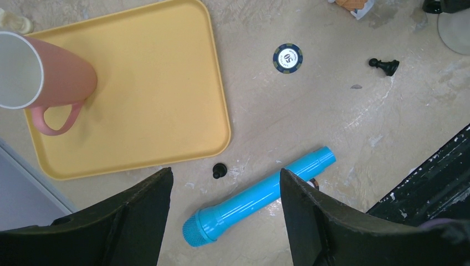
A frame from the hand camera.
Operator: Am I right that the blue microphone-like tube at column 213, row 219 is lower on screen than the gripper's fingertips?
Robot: Yes
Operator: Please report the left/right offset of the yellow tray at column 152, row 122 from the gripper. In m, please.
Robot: Left by 0.118 m
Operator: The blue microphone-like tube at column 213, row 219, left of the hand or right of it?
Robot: Left
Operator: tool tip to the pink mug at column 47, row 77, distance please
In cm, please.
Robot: 24.2 cm
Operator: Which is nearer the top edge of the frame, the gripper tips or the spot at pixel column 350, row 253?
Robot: The gripper tips
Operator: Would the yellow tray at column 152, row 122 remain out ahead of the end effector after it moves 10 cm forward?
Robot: Yes
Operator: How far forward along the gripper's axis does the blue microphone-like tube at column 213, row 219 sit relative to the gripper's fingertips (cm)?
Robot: 4.9 cm
